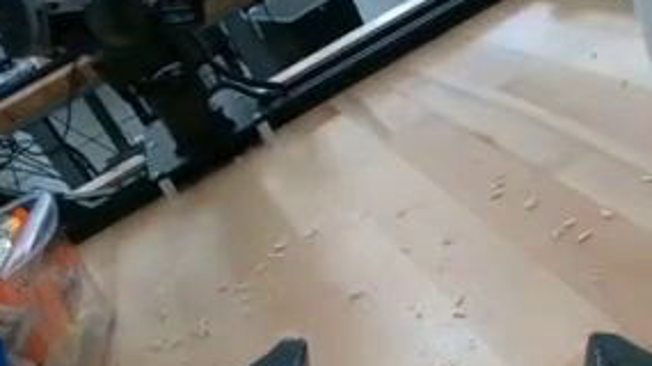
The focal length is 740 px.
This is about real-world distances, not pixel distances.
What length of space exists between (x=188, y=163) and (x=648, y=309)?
19.80 inches

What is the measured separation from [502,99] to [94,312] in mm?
329

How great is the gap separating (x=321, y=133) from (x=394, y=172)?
0.495 feet

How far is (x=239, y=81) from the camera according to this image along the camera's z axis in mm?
767

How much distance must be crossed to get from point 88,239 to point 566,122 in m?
0.455

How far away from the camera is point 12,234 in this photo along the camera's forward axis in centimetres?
47.0

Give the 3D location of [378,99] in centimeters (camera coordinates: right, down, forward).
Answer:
(4.8, -7.3, 67.0)

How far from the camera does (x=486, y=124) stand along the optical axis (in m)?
0.528

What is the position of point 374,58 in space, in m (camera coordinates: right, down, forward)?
(0.050, -0.123, 0.752)

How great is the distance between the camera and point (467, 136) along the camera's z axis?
52.4 centimetres

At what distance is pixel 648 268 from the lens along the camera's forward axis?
32.1cm

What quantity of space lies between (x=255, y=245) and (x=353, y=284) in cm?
12.5

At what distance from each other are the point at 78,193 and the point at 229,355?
1.357ft

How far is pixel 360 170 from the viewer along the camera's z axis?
0.557 metres

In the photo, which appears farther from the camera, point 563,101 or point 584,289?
point 563,101

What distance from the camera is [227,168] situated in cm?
70.1

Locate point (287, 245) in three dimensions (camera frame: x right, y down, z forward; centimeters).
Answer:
(-2.6, 4.4, 50.8)

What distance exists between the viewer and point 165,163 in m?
0.730

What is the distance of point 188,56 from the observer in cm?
70.6
